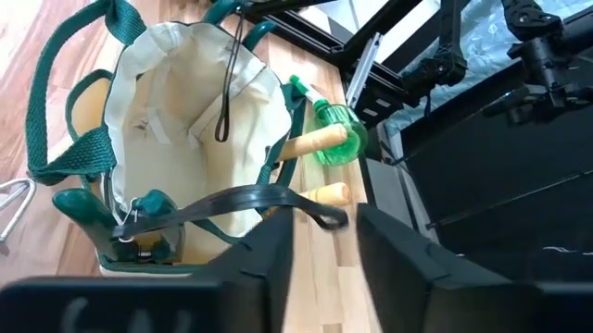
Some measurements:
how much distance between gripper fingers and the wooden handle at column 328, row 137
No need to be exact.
146 millimeters

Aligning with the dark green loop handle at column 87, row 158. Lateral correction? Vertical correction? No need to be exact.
left: 128 millimeters / up: 4 millimeters

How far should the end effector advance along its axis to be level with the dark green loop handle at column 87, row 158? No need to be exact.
60 millimeters

